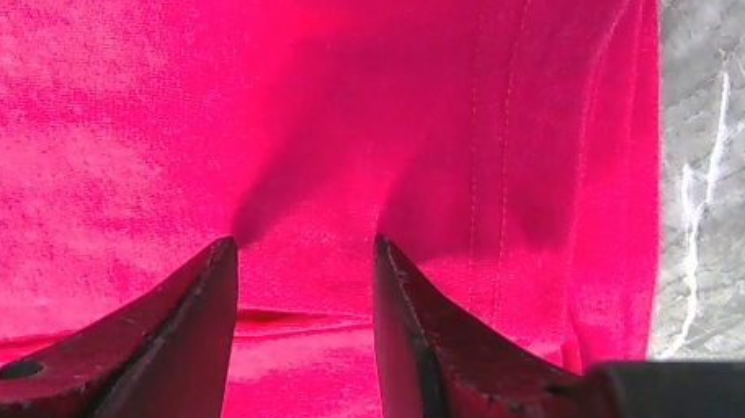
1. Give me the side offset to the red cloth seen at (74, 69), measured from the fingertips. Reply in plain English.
Something like 1.9 inches to the left.
